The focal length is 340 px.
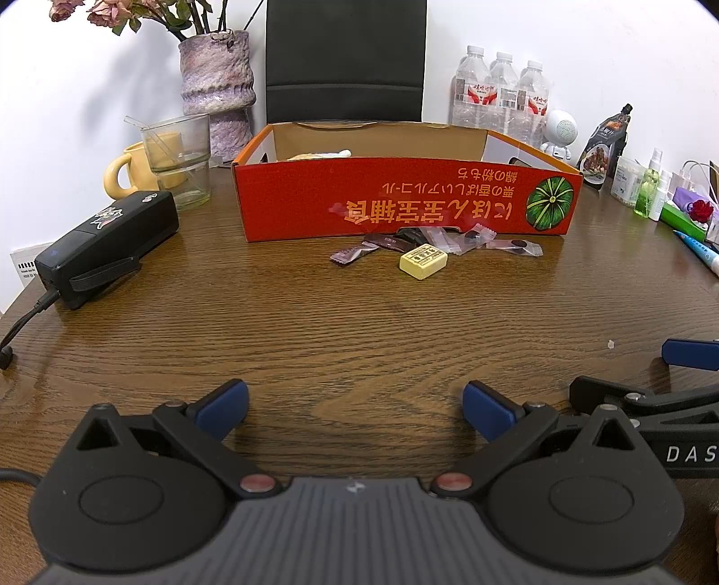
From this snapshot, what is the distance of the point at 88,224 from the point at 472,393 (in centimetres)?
32.8

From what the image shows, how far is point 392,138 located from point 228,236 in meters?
0.284

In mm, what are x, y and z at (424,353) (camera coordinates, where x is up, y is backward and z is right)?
(-28, -180, 36)

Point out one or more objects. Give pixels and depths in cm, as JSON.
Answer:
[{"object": "box", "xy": [405, 203], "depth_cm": 26.9}, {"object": "tile", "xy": [423, 261], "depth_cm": 23.3}]

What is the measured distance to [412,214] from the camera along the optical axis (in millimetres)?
277

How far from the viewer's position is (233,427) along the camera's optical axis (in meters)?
0.122

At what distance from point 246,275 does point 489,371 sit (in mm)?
177

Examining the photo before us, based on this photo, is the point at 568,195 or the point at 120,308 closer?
the point at 120,308

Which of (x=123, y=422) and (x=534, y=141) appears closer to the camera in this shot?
(x=123, y=422)

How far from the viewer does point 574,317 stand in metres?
0.205

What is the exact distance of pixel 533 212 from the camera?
0.285 m

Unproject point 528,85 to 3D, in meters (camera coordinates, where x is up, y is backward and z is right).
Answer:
(0.442, -0.512, 0.347)

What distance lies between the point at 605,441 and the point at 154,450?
5.22 inches

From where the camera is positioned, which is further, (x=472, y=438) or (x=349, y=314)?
(x=349, y=314)

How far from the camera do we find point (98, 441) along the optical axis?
0.219 feet

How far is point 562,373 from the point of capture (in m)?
0.166

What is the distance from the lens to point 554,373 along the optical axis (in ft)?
0.545

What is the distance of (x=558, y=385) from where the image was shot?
0.522 ft
